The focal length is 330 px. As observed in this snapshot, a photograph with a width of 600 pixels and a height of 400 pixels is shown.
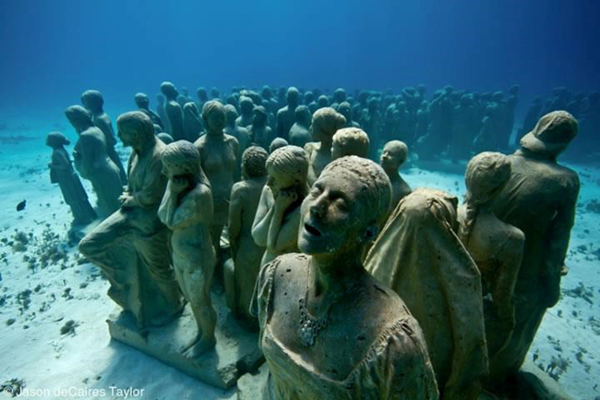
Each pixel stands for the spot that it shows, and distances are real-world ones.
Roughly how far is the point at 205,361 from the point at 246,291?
3.55 ft

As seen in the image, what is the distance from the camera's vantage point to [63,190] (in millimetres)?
9898

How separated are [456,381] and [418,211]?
1281 millimetres

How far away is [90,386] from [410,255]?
5.21 meters

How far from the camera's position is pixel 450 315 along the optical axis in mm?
2236

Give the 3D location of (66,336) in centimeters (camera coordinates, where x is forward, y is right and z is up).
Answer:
(600, -419, -246)

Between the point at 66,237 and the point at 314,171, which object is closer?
the point at 314,171

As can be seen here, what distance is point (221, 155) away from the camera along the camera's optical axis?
5.82 meters

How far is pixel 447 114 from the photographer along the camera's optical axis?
1741 cm

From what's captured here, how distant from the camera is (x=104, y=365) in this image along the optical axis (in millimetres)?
5234

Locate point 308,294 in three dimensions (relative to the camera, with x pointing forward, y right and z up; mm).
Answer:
(1955, 51, -551)

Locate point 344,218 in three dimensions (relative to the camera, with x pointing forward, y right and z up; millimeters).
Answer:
(1610, 216, -89)

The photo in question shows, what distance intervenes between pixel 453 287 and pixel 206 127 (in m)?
4.94

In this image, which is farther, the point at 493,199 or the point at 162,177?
the point at 162,177

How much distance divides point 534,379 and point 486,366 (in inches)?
93.6

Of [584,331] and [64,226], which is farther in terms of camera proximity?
[64,226]

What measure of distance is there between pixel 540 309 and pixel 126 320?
589 centimetres

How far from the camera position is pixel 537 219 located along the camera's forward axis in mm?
3498

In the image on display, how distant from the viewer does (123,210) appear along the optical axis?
4961 millimetres

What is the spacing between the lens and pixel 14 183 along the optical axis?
16438mm

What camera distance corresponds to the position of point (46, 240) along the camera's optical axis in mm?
9594

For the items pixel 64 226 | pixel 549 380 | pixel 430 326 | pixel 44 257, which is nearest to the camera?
pixel 430 326

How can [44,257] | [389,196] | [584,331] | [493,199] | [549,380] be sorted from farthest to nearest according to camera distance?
1. [44,257]
2. [584,331]
3. [549,380]
4. [493,199]
5. [389,196]
